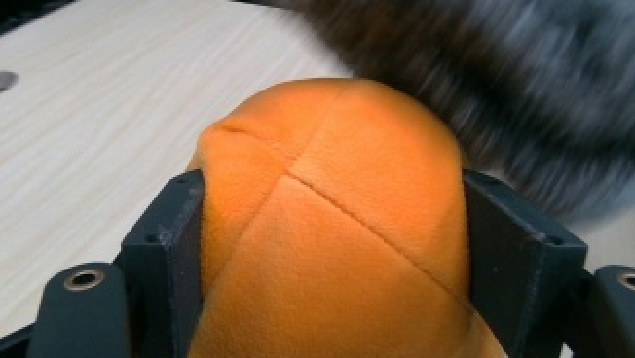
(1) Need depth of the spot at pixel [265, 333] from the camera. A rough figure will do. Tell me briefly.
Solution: The camera sees the spot at pixel [265, 333] at a depth of 8 cm.
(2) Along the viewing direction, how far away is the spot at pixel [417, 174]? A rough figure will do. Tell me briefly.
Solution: In this image, the depth of the spot at pixel [417, 174] is roughly 9 cm.
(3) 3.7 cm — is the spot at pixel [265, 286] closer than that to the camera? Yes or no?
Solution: no
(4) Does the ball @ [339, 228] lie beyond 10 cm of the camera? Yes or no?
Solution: no
